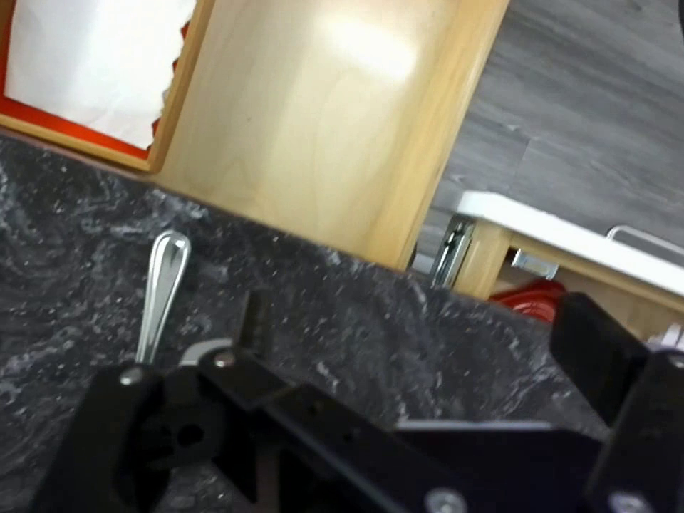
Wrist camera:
**Which is closer: the countertop @ (x=357, y=321), pixel (x=513, y=269)? Use a full sentence.**
When the countertop @ (x=357, y=321) and pixel (x=513, y=269) are compared by distance to the camera, the closer is the countertop @ (x=357, y=321).

**What depth would a depth sensor at the camera report for pixel (x=432, y=399)? Use a full sentence.**
The distance from the camera to pixel (x=432, y=399) is 0.359 m.

**Give me the depth of the drawer @ (x=299, y=121). Use a full sentence.**
The camera sees the drawer @ (x=299, y=121) at a depth of 0.461 m.

**What depth does the camera see pixel (x=335, y=254) at? Use a full sentence.**
The estimated depth of pixel (x=335, y=254) from the camera is 0.329 m.

